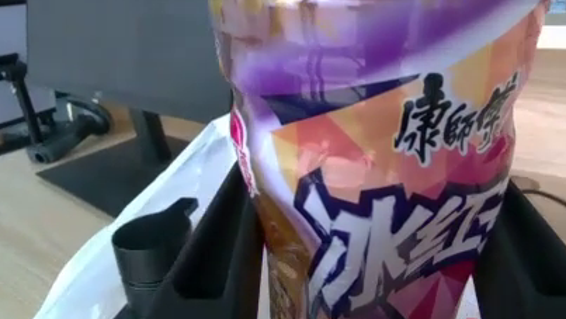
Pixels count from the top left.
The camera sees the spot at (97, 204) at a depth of 57.1 cm.
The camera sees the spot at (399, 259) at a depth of 8.4 cm.
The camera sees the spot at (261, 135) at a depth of 8.1 cm.
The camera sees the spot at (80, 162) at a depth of 70.3 cm.
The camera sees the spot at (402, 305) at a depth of 9.1 cm.
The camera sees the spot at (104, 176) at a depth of 64.0 cm.
